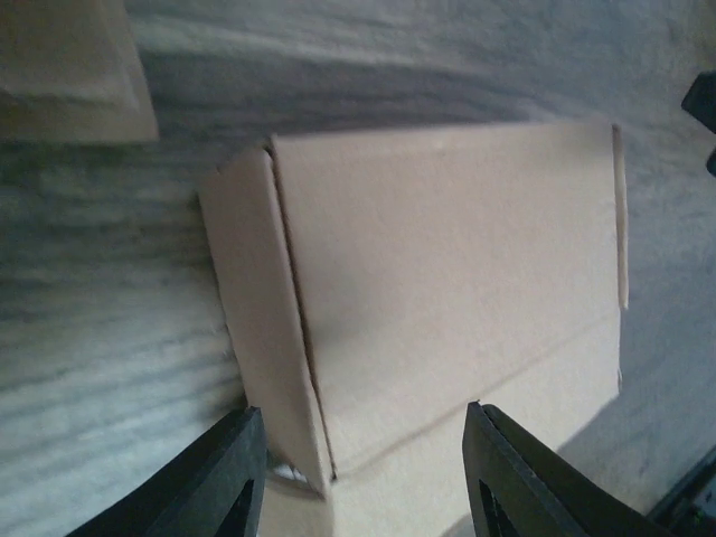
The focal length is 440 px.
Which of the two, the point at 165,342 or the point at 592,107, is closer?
the point at 165,342

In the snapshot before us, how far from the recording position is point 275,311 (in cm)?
11.8

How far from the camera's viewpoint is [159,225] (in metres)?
0.14

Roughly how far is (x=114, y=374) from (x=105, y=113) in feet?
0.25

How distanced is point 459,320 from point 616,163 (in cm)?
12.6

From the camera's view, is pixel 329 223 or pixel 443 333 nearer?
pixel 329 223

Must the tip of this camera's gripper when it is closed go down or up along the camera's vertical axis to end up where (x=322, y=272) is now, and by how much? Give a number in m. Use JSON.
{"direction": "up", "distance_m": 0.035}

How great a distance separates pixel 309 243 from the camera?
0.364ft

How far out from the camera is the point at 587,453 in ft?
1.01

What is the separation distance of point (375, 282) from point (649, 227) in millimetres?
322

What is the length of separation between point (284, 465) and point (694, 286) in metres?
0.44

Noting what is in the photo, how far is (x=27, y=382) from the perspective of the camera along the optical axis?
0.397ft

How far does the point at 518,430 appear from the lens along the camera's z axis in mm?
77

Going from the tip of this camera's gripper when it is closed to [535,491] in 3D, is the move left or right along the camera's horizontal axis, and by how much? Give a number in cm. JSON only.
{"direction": "right", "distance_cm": 2.3}

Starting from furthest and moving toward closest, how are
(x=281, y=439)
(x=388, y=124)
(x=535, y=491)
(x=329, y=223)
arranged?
(x=388, y=124) > (x=281, y=439) > (x=329, y=223) > (x=535, y=491)

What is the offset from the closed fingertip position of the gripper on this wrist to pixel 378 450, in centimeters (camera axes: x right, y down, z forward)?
(0.4, 1.7, 3.3)

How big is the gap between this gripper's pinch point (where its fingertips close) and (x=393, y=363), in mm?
36

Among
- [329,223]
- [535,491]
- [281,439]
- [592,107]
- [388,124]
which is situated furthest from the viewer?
[592,107]

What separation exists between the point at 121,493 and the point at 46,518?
19 mm

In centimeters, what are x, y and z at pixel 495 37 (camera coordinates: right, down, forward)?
(7.0, -12.4, 22.9)

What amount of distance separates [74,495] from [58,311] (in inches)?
2.17

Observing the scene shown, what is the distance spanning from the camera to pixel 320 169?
11.1 cm

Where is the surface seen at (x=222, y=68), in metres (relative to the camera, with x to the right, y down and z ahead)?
(-0.048, -0.069, 0.148)

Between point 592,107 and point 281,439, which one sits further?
point 592,107

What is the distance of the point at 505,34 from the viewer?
23.4cm

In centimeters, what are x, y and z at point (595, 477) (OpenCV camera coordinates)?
(17.1, 15.0, 31.7)

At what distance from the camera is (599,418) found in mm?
315
